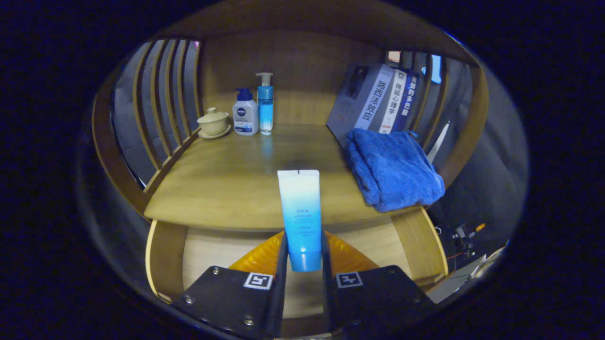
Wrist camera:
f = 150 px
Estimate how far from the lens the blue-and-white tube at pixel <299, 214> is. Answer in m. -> 0.127 metres.
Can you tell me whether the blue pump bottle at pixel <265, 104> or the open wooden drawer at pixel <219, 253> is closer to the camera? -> The open wooden drawer.
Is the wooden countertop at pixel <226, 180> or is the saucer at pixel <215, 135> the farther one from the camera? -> The saucer.
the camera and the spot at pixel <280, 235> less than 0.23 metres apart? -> Yes.
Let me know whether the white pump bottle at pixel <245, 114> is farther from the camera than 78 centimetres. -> No.
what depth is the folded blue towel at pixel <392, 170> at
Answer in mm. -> 213 millimetres.
